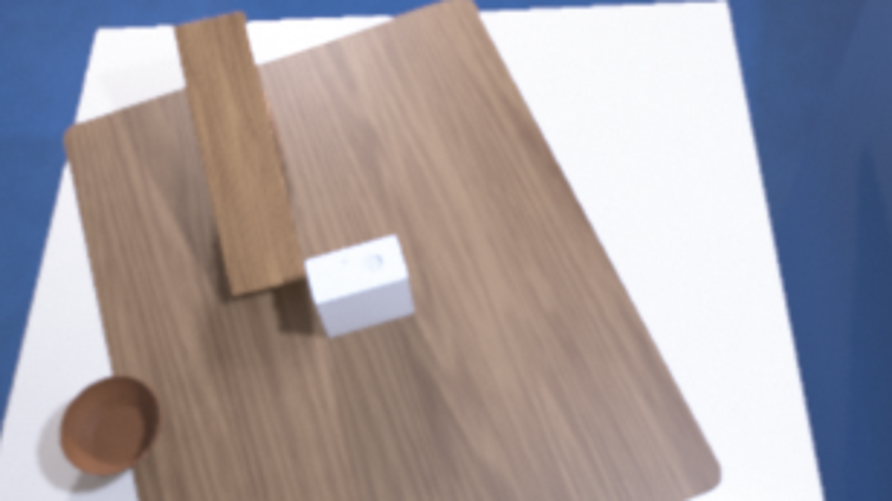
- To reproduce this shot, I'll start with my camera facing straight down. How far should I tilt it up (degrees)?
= 29
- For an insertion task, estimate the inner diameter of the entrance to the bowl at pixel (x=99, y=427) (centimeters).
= 8
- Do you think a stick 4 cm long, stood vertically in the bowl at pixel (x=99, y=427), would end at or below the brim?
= No.
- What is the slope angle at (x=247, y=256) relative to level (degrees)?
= 30
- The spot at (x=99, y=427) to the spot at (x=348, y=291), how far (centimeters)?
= 24
